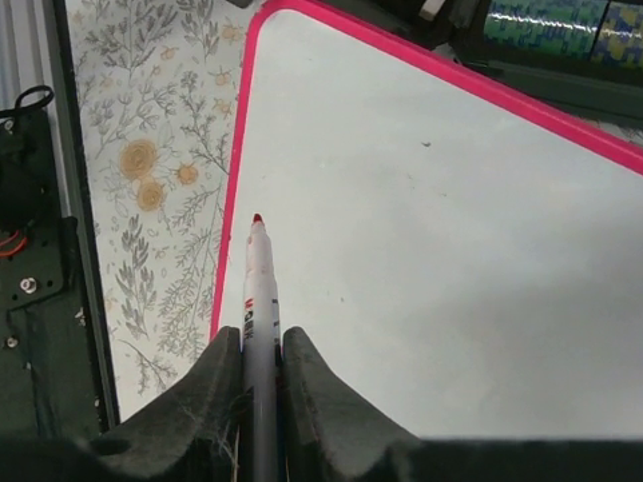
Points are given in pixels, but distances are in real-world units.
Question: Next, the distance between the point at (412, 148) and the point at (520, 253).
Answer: 5.7 cm

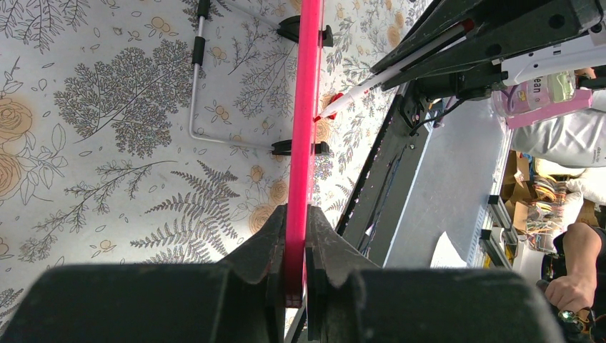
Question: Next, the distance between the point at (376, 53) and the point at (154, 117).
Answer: 37.8 cm

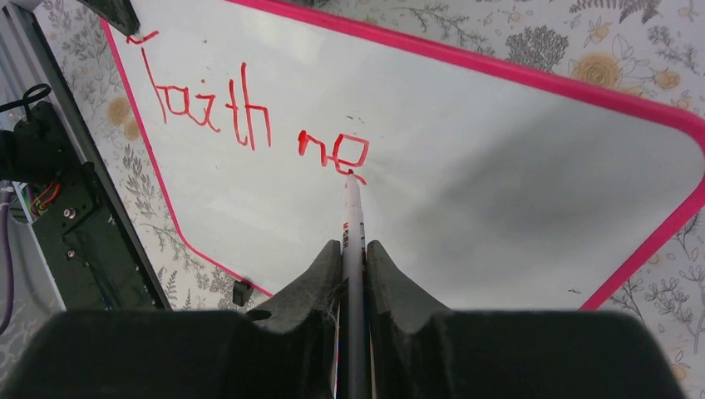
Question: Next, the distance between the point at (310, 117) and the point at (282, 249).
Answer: 13.8 cm

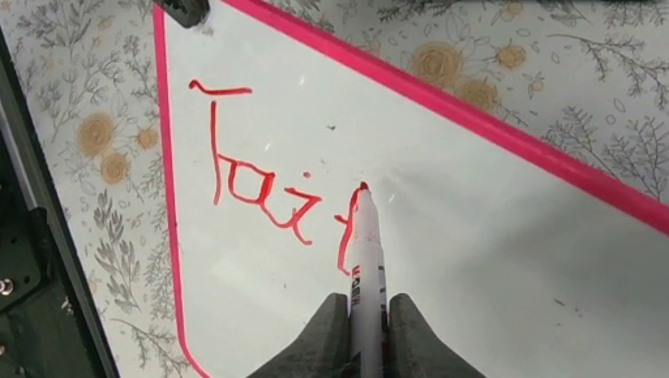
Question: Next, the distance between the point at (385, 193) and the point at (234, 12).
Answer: 8.8 cm

